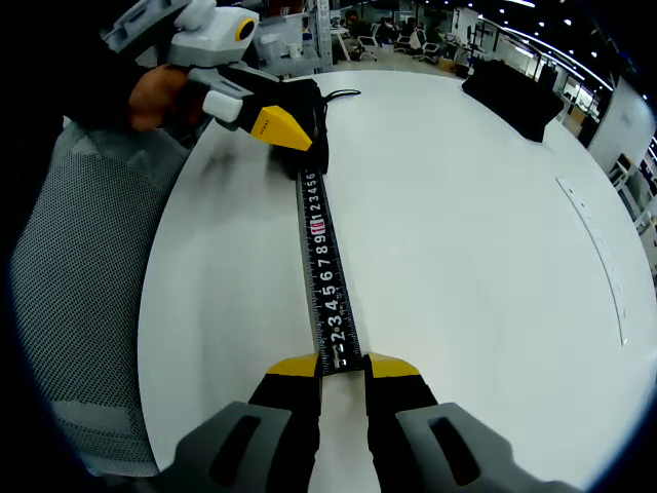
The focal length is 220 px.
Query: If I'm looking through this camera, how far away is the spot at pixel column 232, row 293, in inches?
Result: Maybe 6 inches.
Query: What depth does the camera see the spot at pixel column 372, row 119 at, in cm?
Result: Around 26 centimetres.
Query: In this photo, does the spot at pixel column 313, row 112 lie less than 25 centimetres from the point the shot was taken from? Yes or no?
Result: yes
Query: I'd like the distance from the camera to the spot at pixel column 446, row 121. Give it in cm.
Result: 26 centimetres from the camera.
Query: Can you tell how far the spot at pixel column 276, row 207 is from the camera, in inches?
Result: Around 7 inches.
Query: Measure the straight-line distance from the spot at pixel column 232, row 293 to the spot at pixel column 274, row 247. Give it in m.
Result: Somewhere around 0.05 metres.
